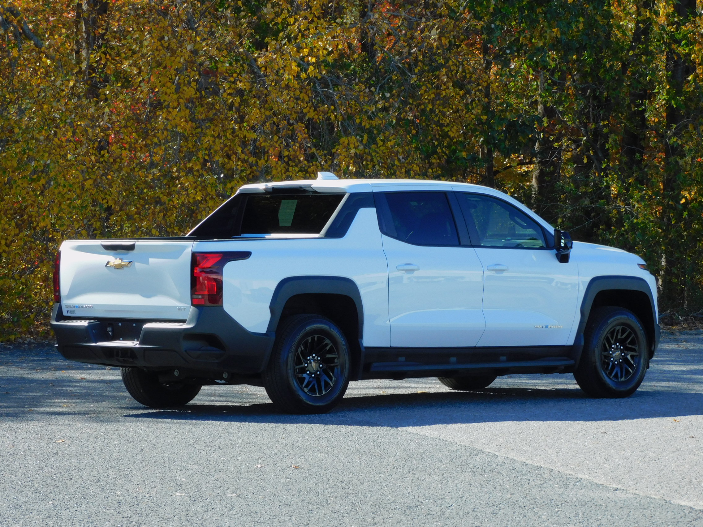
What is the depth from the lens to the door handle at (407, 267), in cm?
2865.2
